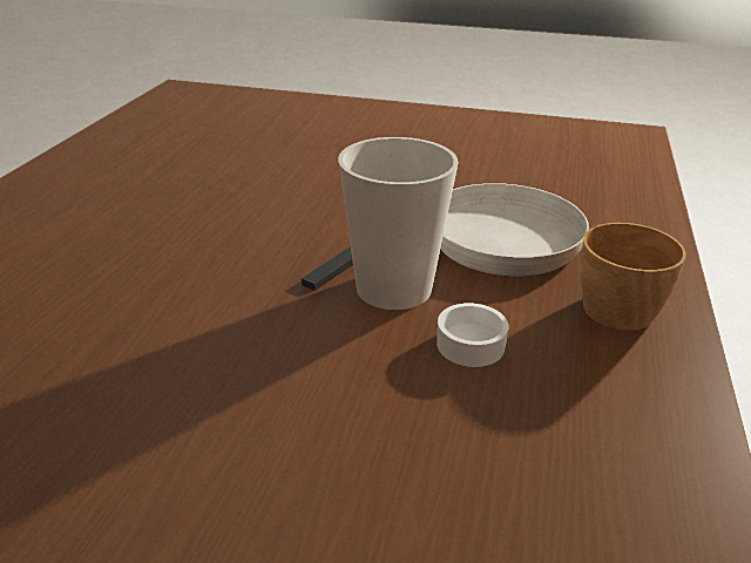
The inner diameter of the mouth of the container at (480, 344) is 4.0 cm.
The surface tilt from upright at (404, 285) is 7 degrees.
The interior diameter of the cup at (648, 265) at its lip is 6.5 cm.
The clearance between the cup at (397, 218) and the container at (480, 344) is 3.2 cm.
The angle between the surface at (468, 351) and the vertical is 1 degree.
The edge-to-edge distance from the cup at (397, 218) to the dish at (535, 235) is 2.7 cm.
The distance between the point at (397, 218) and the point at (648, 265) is 19.9 cm.
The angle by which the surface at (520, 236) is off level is 0 degrees.
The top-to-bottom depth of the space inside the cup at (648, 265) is 4.9 cm.
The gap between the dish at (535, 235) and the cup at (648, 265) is 2.7 cm.
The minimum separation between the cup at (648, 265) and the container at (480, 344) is 6.8 cm.
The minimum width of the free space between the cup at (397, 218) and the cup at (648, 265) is 9.8 cm.
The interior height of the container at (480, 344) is 1.4 cm.
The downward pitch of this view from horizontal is 33 degrees.
